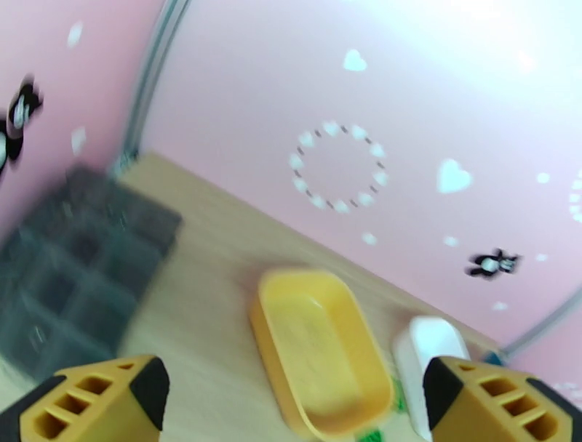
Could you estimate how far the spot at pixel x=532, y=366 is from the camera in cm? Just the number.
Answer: 63.1
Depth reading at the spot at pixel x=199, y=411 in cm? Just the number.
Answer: 29.4
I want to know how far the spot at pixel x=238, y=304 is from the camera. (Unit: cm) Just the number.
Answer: 42.9
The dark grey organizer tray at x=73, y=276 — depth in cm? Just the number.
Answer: 26.4
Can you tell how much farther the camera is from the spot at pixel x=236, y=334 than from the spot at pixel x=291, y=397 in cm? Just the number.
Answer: 8.7
